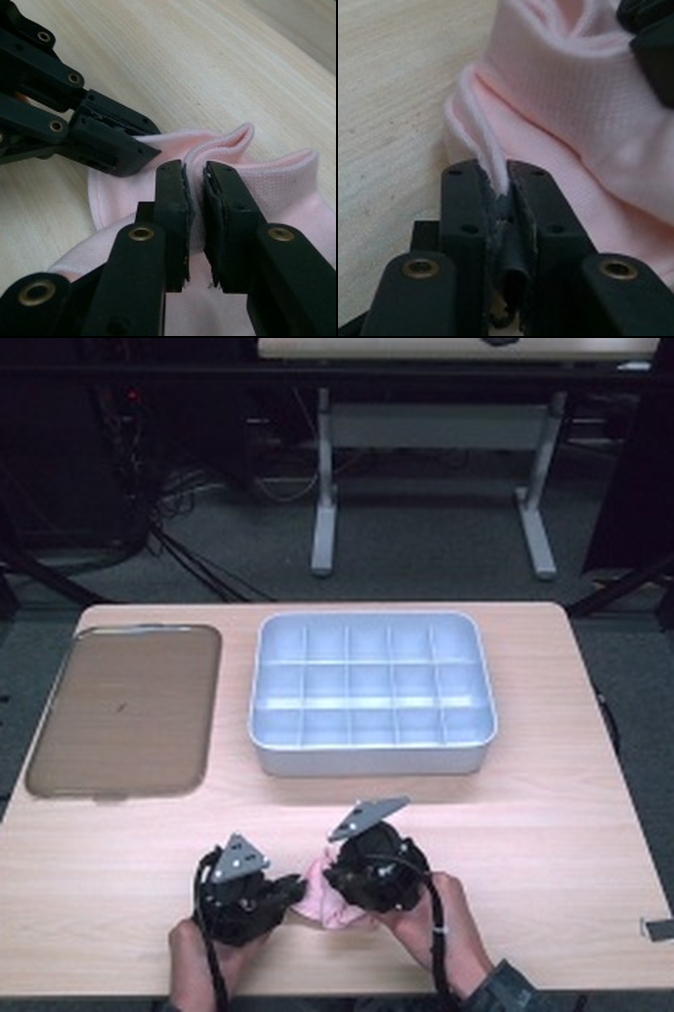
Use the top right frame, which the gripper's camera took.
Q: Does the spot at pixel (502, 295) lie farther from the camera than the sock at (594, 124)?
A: Nope.
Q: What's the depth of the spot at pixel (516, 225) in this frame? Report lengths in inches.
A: About 3.4in.
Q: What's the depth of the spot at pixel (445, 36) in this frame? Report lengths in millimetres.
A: About 150mm.
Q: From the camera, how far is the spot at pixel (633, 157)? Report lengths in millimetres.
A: About 102mm.
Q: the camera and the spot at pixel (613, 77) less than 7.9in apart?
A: Yep.
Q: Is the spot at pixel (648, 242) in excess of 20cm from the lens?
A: Nope.
